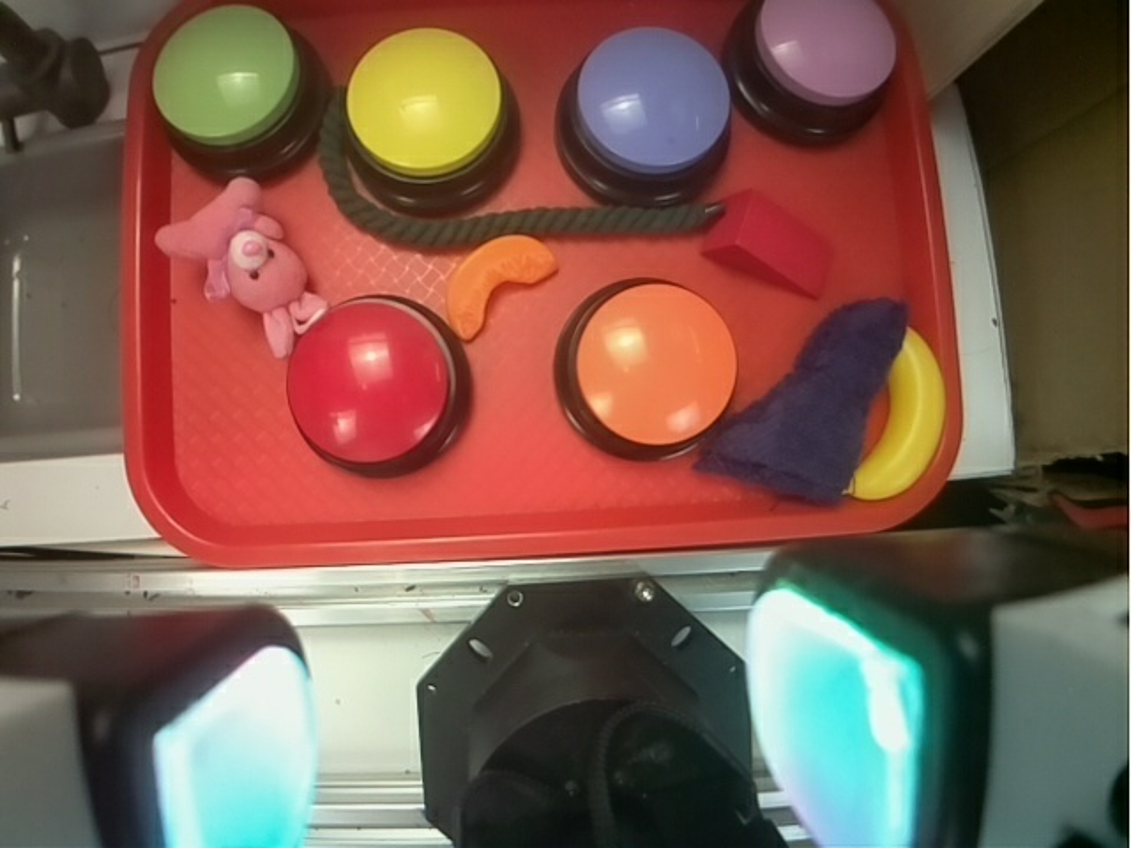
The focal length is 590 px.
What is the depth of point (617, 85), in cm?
25.8
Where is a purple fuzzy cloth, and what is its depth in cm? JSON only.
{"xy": [817, 403], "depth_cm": 26.1}
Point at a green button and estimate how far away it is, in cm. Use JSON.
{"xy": [227, 80], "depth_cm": 25.3}
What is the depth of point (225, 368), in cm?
28.1
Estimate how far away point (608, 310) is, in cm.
25.9
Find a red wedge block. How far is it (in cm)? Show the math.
Location: (764, 241)
Endpoints: (757, 279), (784, 209)
Apparent size = √((784 - 757)² + (279 - 209)²) = 75 px
Physical size ≈ 3.5 cm
Distance = focal length · physical size / apparent size = 590 · 3.5 / 75 = 27.5 cm
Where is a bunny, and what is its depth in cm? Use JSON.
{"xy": [244, 260], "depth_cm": 25.3}
